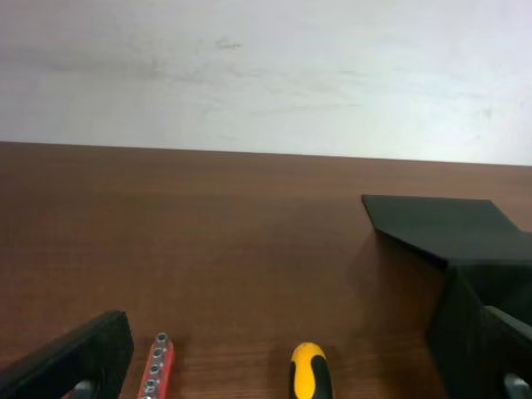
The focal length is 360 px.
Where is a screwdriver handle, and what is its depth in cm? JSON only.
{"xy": [310, 381], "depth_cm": 23.4}
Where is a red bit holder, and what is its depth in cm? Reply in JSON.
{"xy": [159, 367], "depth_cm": 24.8}
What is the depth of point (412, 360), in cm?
29.1
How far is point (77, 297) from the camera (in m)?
0.314
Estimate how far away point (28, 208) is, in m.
0.420
